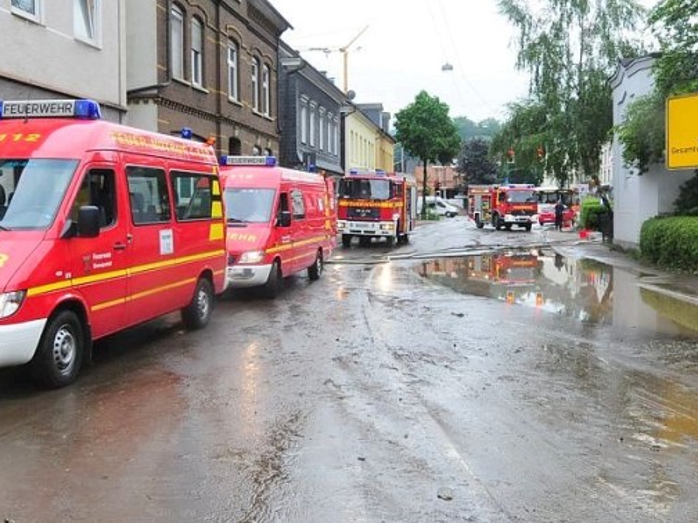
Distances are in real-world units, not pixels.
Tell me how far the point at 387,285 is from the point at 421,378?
8.60 metres

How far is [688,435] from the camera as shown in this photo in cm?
587

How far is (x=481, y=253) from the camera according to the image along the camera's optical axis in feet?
88.7

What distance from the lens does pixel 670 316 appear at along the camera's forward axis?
1233cm

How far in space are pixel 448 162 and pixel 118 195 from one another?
239 ft

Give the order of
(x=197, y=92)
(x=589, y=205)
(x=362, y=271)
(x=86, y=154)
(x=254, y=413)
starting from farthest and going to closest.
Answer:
(x=589, y=205) → (x=197, y=92) → (x=362, y=271) → (x=86, y=154) → (x=254, y=413)

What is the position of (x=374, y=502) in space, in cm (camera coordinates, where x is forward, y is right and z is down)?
(433, 14, 134)

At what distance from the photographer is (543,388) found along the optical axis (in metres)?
7.23

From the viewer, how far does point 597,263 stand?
22620 mm

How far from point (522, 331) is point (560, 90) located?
3132cm

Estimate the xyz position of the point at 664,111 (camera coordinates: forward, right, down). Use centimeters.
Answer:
(2080, 843, -403)

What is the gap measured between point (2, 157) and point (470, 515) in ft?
18.0

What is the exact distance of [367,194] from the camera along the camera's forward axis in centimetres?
2914

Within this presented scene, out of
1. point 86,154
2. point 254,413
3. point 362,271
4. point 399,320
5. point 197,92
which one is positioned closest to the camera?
point 254,413

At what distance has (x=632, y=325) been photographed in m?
11.3

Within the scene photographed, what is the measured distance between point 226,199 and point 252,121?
626 inches

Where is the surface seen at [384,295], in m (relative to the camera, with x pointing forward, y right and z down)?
(14.37, 0.65, 0.63)

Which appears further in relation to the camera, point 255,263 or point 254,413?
point 255,263

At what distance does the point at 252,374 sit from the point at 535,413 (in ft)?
9.02

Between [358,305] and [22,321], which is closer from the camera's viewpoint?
[22,321]

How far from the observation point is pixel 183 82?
2193 centimetres

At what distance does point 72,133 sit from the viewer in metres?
7.51

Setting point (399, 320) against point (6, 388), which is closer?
point (6, 388)
